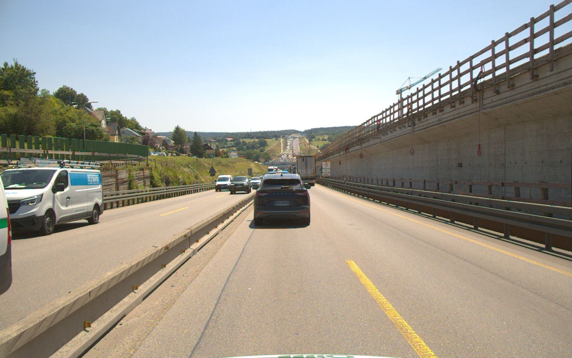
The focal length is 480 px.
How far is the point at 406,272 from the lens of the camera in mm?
7744

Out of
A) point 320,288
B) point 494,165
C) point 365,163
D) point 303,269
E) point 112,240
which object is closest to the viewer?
point 320,288

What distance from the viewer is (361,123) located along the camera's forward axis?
4781 cm

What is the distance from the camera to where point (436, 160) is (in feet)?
93.1

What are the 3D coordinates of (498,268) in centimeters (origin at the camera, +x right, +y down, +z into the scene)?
(347, 148, 805)

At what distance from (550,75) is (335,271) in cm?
1077

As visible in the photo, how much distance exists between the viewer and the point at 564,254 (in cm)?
963

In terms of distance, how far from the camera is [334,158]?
260ft

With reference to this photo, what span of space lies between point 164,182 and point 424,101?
2735 centimetres

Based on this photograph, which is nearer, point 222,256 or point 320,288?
point 320,288

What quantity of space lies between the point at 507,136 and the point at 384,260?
13.2 metres

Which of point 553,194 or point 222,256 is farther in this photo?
point 553,194

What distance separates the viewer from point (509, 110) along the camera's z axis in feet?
58.3

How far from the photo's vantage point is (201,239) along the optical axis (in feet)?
35.7

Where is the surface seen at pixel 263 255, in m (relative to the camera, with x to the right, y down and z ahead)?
(-0.53, 1.49, 9.43)

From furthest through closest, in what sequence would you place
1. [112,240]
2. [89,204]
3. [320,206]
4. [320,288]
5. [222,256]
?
[320,206] > [89,204] > [112,240] > [222,256] > [320,288]

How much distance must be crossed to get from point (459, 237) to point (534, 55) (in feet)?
22.6

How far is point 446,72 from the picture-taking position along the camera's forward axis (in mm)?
23271

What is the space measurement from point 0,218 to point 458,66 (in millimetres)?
20122

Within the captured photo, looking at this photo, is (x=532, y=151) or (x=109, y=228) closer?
(x=109, y=228)

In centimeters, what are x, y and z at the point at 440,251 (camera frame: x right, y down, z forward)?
(307, 148, 987)

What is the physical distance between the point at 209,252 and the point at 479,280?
5.22 metres

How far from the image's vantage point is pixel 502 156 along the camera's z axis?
19950 mm
